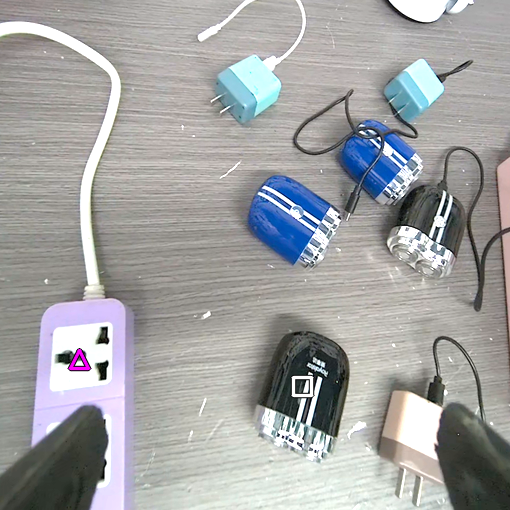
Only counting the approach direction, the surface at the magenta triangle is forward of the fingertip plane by 91 millimeters.
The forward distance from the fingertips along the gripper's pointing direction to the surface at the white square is 96 millimeters.
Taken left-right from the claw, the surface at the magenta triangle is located 111 millimeters to the left.
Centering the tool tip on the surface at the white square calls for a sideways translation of 24 millimeters to the right.
